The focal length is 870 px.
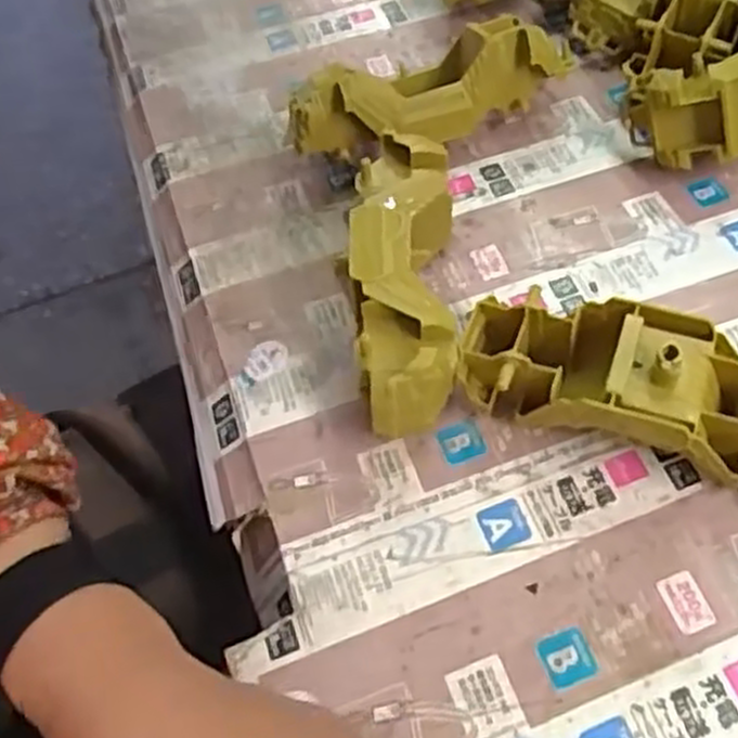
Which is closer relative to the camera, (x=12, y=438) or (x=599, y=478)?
(x=12, y=438)

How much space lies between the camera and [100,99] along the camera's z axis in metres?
1.777

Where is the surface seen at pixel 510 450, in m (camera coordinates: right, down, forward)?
(0.067, 0.036, 0.408)

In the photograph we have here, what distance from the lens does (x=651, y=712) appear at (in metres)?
0.346

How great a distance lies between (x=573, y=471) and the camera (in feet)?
1.309

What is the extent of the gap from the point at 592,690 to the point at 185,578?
0.215 meters

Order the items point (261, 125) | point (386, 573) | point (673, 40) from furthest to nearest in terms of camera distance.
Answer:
point (261, 125) → point (673, 40) → point (386, 573)

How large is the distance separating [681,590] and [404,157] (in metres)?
0.251

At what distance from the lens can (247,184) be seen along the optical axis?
52.8 cm

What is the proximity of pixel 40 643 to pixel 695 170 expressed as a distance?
405mm

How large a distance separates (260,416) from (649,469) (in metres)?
0.187

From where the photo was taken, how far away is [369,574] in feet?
1.262

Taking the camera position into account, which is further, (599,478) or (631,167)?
(631,167)

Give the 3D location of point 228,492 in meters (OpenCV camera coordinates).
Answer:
(-0.067, 0.057, 0.425)

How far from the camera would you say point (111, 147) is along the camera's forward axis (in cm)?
168.5

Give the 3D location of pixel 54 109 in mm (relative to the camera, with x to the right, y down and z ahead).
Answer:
(-656, -547, 1793)

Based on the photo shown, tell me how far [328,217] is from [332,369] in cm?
10.6

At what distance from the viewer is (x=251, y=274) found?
1.606 ft

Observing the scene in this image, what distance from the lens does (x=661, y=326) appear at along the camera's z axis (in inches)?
14.99

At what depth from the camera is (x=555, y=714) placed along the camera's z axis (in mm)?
350

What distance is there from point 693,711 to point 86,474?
33.2 centimetres

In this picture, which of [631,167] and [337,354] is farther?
[631,167]

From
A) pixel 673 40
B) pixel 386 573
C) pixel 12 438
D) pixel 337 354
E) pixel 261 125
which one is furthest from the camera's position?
pixel 261 125
